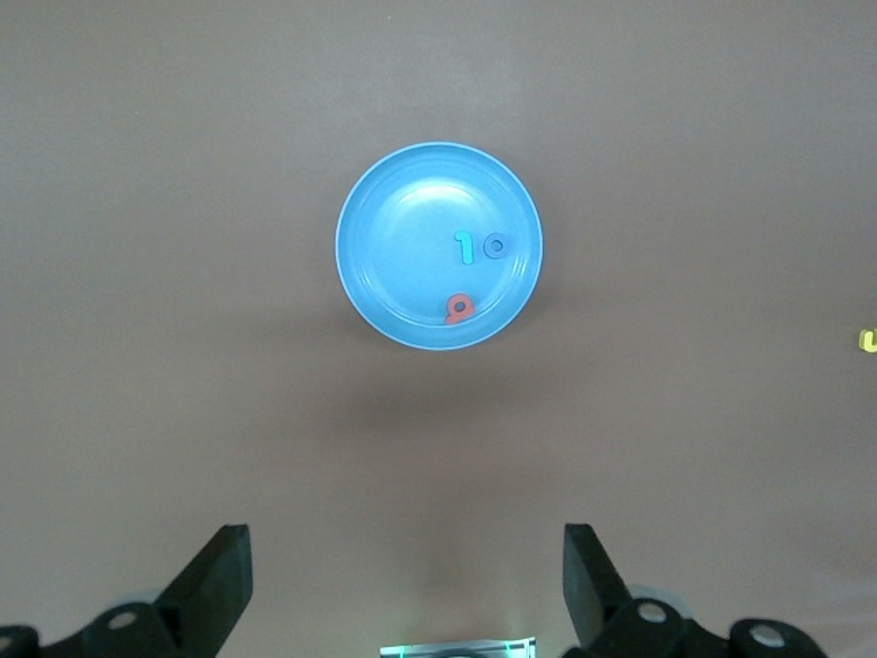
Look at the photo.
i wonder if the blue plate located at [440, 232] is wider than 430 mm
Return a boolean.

False

